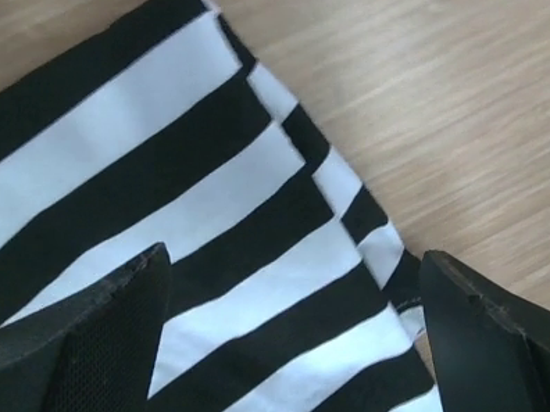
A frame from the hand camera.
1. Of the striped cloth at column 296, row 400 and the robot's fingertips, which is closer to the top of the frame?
The robot's fingertips
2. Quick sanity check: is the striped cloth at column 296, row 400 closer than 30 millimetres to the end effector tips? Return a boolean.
False
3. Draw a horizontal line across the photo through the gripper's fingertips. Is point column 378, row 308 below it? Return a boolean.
True
